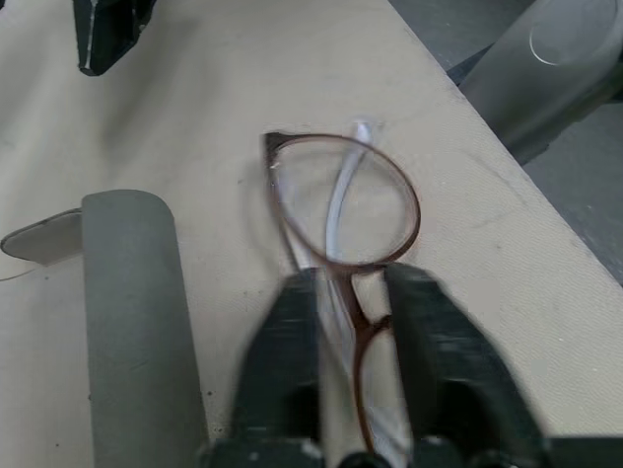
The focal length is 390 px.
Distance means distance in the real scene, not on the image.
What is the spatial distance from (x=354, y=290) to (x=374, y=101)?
7.4 centimetres

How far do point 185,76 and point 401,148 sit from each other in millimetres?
98

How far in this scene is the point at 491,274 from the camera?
0.123 metres

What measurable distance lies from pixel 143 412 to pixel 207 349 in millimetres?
32

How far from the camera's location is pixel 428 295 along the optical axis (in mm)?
81

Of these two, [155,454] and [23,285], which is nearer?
[155,454]

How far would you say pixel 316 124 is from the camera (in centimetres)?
14.9

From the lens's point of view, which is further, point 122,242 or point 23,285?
point 23,285

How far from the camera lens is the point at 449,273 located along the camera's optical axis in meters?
0.125

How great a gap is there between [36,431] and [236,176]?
113mm

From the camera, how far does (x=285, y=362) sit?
0.067m

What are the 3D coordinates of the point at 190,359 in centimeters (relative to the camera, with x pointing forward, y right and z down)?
(11.5, -3.6, 3.7)

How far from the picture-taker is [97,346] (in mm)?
107

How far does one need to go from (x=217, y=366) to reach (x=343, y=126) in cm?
9.7

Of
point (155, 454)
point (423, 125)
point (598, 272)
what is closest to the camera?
point (155, 454)

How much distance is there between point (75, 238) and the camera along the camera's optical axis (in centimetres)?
13.7

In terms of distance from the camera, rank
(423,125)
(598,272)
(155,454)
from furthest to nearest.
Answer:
(423,125) > (598,272) > (155,454)

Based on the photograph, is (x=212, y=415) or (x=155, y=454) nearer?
(x=155, y=454)

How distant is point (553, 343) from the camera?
115 mm

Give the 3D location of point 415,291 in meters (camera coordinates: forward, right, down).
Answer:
(0.082, 0.022, 0.012)

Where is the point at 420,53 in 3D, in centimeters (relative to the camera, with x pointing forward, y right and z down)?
(15.2, 4.3, -7.1)

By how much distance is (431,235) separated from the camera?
0.130 metres
